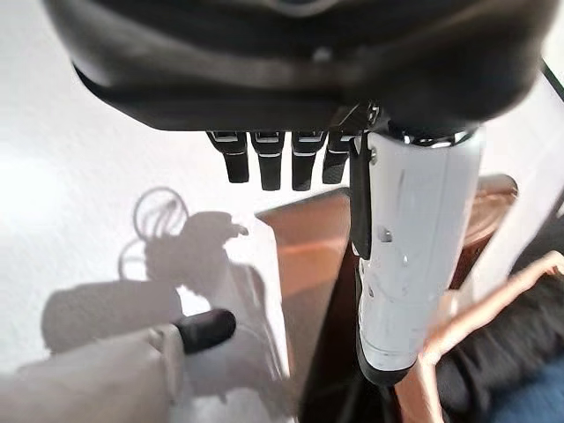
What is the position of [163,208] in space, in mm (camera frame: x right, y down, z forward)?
(-240, 1, 548)

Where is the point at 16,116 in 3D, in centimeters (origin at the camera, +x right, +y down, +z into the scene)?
(-48.3, -16.1, 50.4)

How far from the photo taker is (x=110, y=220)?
0.511 m

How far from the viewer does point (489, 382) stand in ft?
0.703

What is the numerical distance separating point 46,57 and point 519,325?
2.715 ft

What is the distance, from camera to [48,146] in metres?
0.509

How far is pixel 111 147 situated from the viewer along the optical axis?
543mm

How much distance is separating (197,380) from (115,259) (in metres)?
0.253

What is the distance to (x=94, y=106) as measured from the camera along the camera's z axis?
21.74 inches

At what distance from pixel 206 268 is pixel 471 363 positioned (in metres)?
0.443

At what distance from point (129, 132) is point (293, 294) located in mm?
459

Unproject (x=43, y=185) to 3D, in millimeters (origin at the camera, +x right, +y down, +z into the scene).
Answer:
(-422, -38, 491)

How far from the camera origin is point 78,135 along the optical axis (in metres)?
0.530

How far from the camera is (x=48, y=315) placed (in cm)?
44.9

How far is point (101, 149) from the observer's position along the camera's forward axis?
537 millimetres

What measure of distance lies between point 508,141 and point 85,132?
1286mm

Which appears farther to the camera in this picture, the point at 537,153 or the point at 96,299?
the point at 537,153

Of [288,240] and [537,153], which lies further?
[537,153]

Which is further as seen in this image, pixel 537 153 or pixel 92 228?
pixel 537 153

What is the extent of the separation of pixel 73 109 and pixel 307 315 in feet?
1.978

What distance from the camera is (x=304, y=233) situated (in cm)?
63.2
